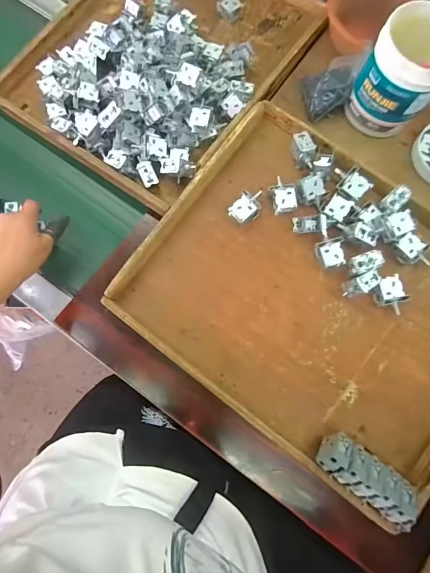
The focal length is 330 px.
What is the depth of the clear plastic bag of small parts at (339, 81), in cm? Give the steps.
Endpoints: (300, 92), (369, 50)
Actual span: about 13.3 cm
Span in the image = sqrt((369 - 300)^2 + (92 - 50)^2) = 81 px
Depth = focal length * actual span / span in the image = 330 * 13.3 / 81 = 54.2 cm
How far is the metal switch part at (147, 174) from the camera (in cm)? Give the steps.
Endpoints: (141, 161), (152, 186)
Actual span: about 4.5 cm
Span in the image = sqrt((152 - 141)^2 + (186 - 161)^2) = 27 px
Depth = focal length * actual span / span in the image = 330 * 4.5 / 27 = 55.0 cm
